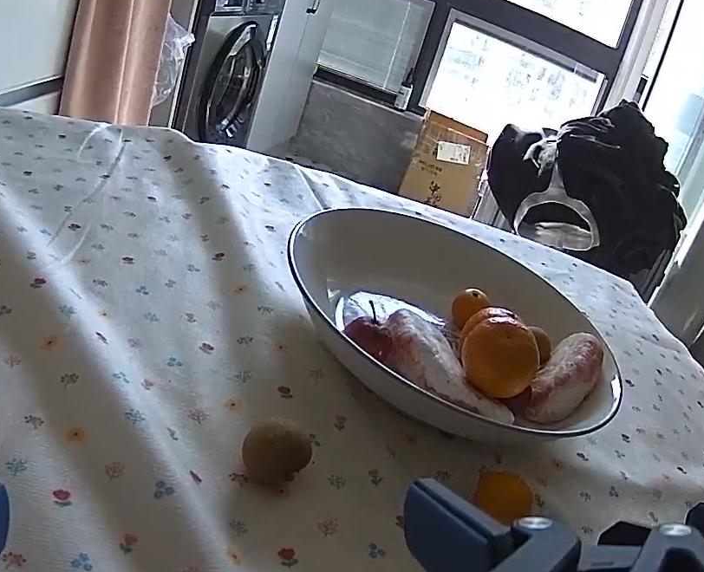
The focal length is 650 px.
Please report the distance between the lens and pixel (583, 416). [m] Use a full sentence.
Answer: Pixel (583, 416) sits 0.33 metres from the camera.
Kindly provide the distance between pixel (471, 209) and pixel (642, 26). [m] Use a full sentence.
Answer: The distance separating pixel (471, 209) and pixel (642, 26) is roughly 1.11 metres.
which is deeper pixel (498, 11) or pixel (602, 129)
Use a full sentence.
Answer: As for pixel (498, 11) and pixel (602, 129), the farther away is pixel (498, 11).
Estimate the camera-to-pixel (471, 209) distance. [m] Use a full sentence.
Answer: The distance between the lens and pixel (471, 209) is 2.56 metres.
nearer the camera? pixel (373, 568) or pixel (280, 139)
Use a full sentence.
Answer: Depth-wise, of pixel (373, 568) and pixel (280, 139), the nearer is pixel (373, 568).
